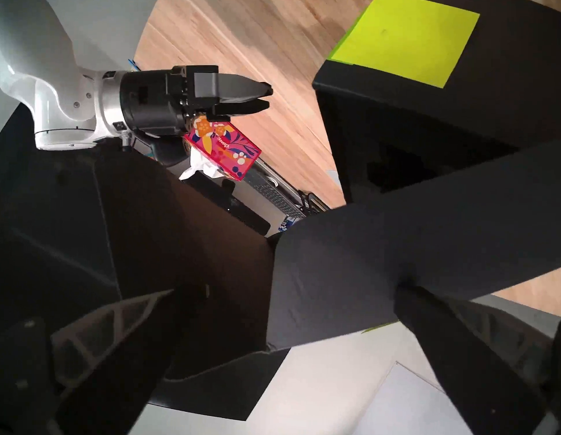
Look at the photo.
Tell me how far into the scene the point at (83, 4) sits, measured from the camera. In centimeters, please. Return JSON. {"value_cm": 89.2}
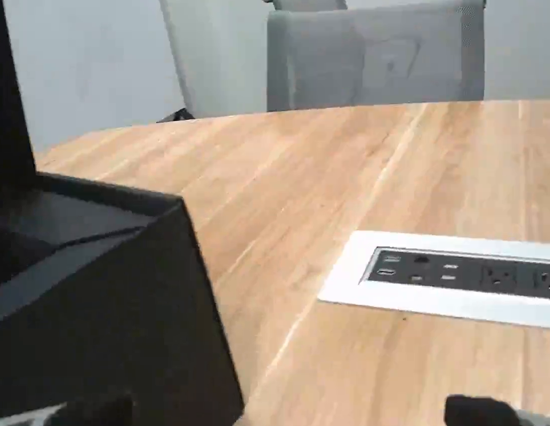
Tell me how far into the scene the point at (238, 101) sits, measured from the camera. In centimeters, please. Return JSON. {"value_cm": 303.7}
